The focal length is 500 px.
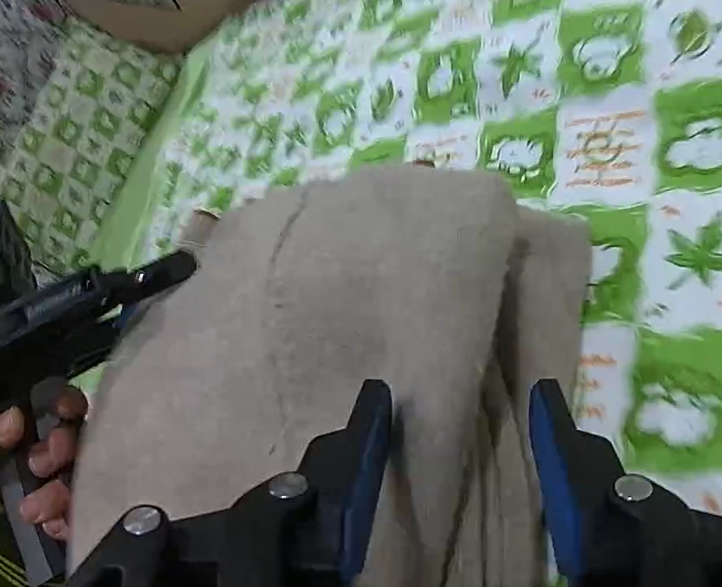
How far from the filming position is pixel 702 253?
13.1cm

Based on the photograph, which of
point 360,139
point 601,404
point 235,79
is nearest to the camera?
point 601,404

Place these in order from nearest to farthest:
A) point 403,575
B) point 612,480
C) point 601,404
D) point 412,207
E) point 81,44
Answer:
point 612,480
point 403,575
point 601,404
point 412,207
point 81,44

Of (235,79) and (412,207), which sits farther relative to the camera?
(235,79)

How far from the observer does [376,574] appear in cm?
11.1

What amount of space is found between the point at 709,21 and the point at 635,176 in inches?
3.02

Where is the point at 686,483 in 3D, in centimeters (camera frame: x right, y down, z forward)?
(8.7, 5.5, 11.0)

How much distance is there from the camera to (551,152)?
18.4cm

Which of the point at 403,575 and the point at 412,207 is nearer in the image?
the point at 403,575

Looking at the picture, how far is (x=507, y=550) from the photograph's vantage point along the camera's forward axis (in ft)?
0.394

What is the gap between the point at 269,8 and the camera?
1.450 feet

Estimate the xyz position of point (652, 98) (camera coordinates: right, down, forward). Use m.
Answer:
(0.108, -0.075, 0.156)

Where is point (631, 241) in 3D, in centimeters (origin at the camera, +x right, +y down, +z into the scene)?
(9.2, -1.8, 15.2)

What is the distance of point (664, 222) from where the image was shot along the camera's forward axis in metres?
0.144

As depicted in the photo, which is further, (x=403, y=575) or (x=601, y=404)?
(x=601, y=404)

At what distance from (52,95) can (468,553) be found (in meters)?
0.758

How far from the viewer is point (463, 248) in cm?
14.1

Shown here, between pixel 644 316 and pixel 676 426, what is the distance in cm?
3.8

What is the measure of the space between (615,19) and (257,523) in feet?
0.724

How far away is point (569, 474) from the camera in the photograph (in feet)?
0.268

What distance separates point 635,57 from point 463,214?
0.106 metres

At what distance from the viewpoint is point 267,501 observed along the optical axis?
0.265ft

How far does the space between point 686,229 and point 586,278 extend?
3.8 cm
